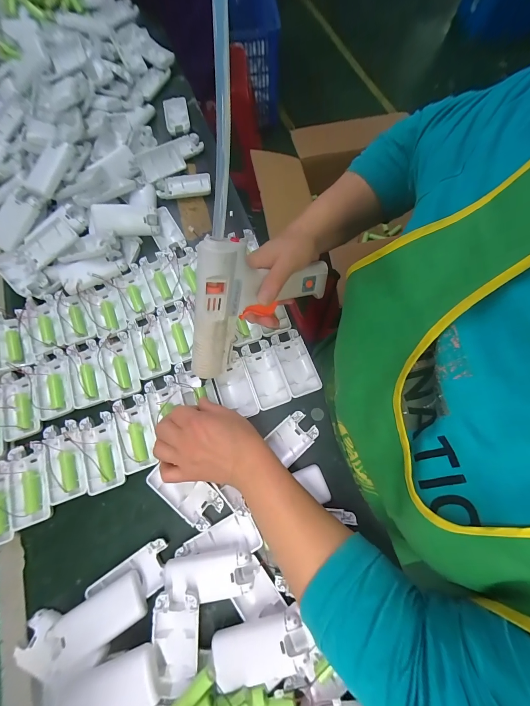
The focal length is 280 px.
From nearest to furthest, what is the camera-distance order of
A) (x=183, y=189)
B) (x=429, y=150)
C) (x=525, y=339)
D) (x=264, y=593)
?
(x=525, y=339) < (x=429, y=150) < (x=264, y=593) < (x=183, y=189)

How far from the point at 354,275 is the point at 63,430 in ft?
1.326

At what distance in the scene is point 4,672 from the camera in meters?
0.298

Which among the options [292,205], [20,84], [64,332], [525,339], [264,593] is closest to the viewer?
[525,339]

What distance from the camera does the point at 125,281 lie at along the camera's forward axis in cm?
45.9

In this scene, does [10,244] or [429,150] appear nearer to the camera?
[429,150]

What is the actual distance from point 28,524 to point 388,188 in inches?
23.36

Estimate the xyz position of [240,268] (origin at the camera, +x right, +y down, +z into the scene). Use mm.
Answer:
(-27, -91, 305)

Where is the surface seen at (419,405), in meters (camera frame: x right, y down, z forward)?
(0.125, 0.042, 0.228)

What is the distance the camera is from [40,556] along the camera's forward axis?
0.333 meters

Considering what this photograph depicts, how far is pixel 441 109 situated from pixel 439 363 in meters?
0.277

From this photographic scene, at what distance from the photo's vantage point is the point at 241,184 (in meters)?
1.316

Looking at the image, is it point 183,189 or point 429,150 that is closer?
point 429,150

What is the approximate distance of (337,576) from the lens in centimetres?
23.4

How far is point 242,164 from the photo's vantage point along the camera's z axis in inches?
48.02

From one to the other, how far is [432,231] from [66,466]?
18.40 inches

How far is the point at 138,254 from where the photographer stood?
1.543 ft

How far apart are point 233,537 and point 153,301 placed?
13.50 inches

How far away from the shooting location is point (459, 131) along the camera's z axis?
0.252 meters

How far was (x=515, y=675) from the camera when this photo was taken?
16.0 centimetres

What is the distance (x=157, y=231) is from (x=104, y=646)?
535mm

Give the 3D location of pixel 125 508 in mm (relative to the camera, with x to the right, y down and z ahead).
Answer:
(-171, 191, 346)
